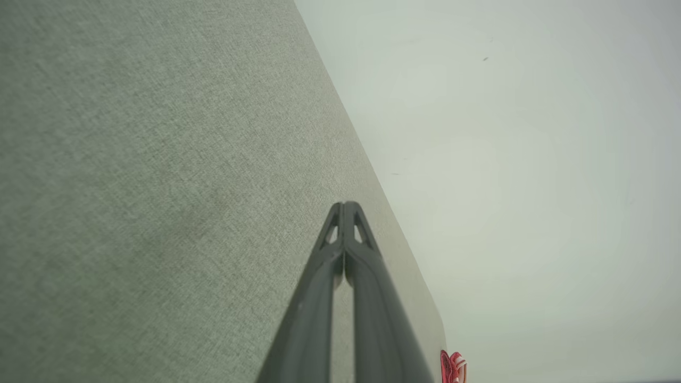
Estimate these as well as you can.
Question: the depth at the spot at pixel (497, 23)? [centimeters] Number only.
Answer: 44.7

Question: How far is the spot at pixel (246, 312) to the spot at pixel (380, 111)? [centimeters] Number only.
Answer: 52.3

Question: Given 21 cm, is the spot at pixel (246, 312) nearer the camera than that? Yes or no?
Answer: yes

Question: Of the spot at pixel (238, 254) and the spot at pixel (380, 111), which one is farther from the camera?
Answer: spot at pixel (380, 111)

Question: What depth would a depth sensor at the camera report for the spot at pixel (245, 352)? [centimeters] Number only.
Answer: 15.7

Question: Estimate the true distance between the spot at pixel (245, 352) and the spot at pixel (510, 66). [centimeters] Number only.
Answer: 61.5

